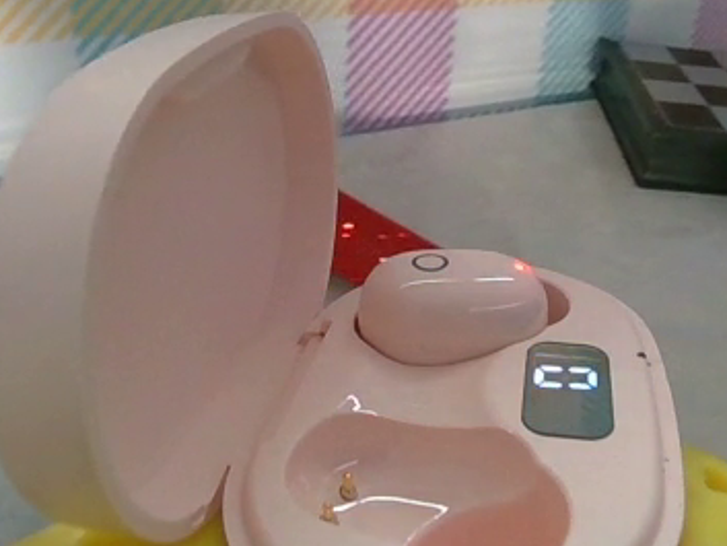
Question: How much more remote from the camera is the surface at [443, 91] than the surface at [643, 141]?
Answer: Approx. 8.3 centimeters

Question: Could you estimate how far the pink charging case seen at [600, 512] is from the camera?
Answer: Approx. 6.3 centimeters

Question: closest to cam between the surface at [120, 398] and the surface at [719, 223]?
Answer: The surface at [120, 398]

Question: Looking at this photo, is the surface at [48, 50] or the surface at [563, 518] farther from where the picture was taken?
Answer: The surface at [48, 50]

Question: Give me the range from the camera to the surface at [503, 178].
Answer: Approx. 53.5 centimeters

